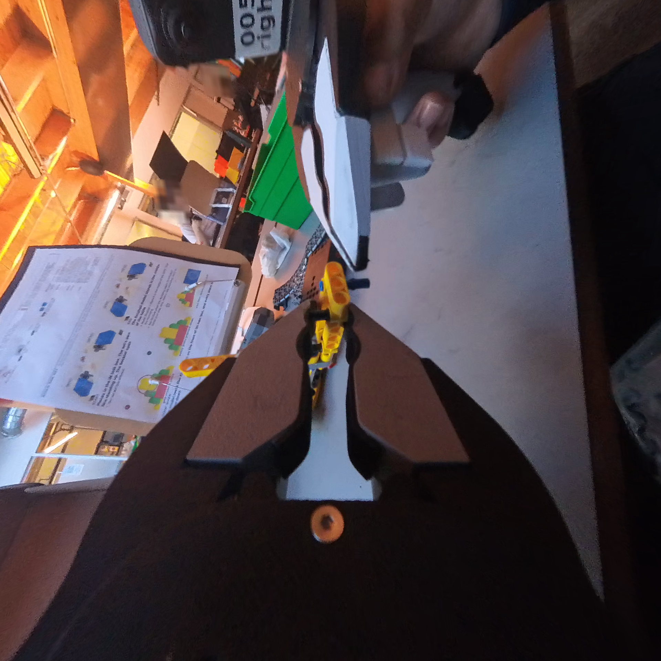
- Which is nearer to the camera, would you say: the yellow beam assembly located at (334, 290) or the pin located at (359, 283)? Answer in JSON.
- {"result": "yellow beam assembly"}
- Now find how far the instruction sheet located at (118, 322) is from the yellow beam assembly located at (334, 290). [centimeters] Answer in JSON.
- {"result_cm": 49.9}
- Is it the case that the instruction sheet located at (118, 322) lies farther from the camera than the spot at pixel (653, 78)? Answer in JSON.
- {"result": true}
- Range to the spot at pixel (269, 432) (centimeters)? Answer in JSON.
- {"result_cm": 7.0}
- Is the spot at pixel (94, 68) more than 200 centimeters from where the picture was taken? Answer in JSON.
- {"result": true}
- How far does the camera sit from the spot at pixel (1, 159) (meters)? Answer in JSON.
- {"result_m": 3.850}
